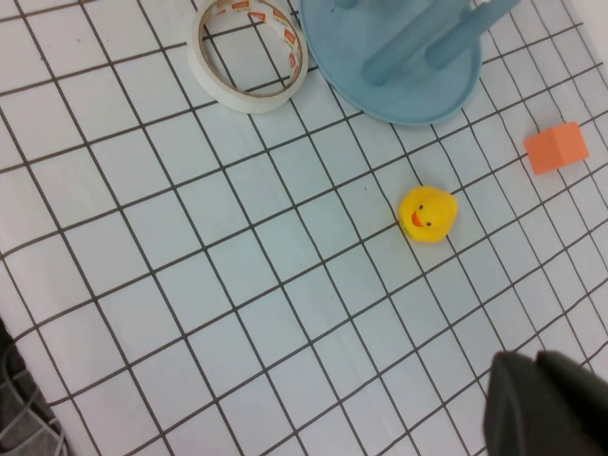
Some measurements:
**In the real world, how wide is the yellow duck at [429, 209]? No need to be exact.**
Approx. 43 millimetres.

**depth from camera for the yellow duck at [429, 209]
No need to be exact.**
Approx. 449 millimetres.

